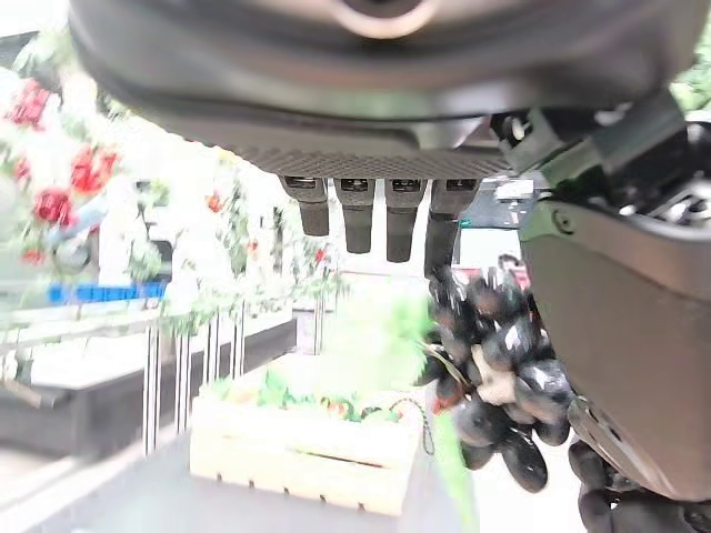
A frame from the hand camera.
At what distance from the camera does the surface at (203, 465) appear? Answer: 60.3 centimeters
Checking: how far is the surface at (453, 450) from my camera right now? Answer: 19.9 centimeters
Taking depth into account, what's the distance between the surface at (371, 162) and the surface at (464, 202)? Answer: 7.6 centimeters
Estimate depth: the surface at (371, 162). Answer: 7.2 centimeters
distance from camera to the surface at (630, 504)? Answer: 12.5 centimeters
